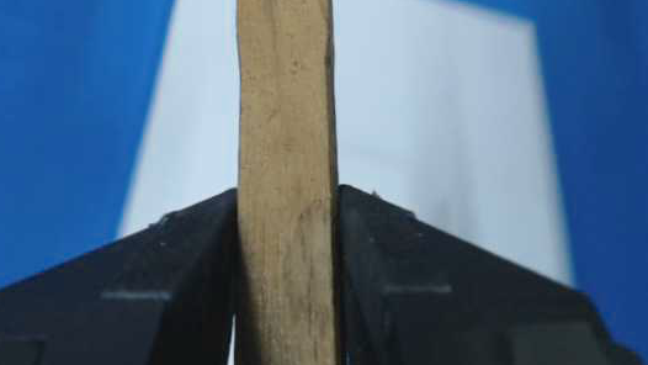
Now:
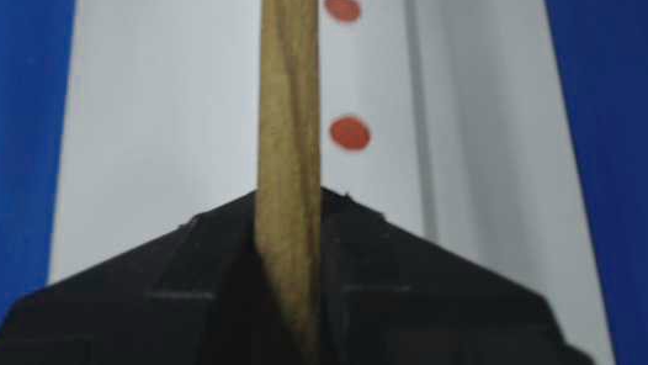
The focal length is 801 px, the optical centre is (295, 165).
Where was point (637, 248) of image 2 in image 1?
out of view
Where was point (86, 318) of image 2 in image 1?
on the gripper
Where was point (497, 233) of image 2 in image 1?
out of view
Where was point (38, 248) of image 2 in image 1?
out of view
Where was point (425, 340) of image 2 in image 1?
on the gripper
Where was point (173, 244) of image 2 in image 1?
on the gripper
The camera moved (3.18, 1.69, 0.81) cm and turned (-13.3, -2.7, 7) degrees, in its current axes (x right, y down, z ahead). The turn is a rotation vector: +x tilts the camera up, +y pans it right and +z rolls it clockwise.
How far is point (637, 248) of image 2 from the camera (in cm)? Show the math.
Same point in image 1: out of view, so can't triangulate
Estimated depth ≈ 35.1 cm
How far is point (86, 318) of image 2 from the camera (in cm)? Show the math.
Same point in image 1: it moves with the camera, so can't triangulate
Estimated depth ≈ 7.8 cm
